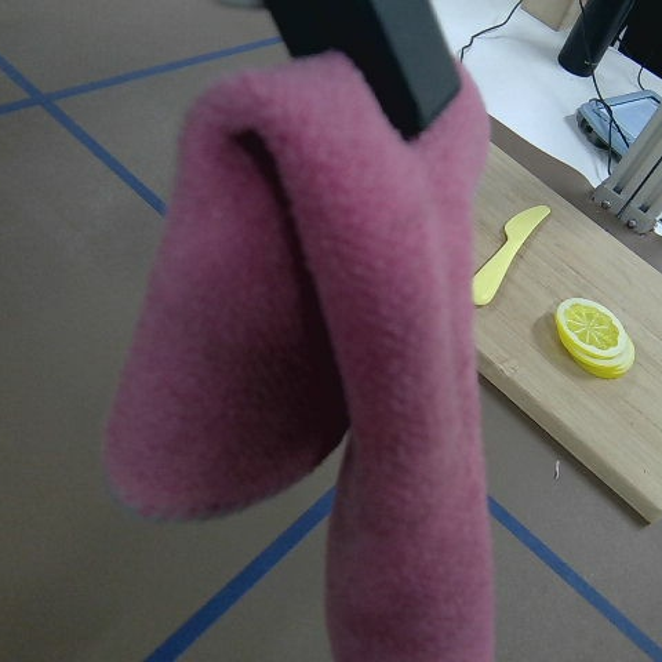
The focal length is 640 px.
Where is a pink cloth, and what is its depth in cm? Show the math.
Position in the image: (309, 311)
Edges: (127, 361), (473, 357)
Span in pixels = sqrt((473 - 127)^2 + (361 - 357)^2) = 346 px
Real span ≈ 5.6 cm
Distance from the camera = focal length * real span / span in pixels = 640 * 5.6 / 346 = 10.4 cm
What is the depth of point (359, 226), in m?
0.082
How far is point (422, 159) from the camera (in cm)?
9.0
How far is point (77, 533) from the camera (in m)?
0.324
